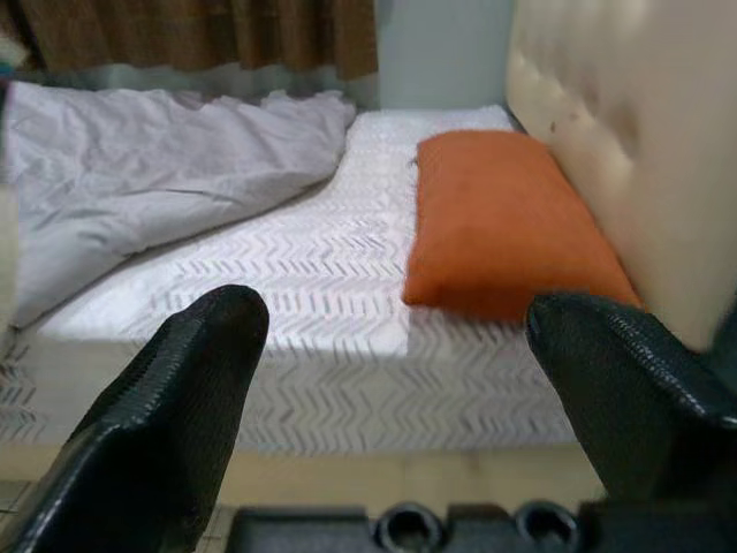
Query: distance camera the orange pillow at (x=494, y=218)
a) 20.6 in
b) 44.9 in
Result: a)
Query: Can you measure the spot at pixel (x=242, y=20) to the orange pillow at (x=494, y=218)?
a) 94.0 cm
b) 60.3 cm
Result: a)
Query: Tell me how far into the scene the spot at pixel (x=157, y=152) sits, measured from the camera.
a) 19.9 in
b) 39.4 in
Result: b)
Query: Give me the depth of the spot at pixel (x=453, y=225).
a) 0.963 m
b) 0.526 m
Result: b)
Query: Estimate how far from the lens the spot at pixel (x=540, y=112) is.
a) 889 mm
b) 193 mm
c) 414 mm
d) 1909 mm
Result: a)
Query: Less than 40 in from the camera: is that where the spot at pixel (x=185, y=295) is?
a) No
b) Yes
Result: b)
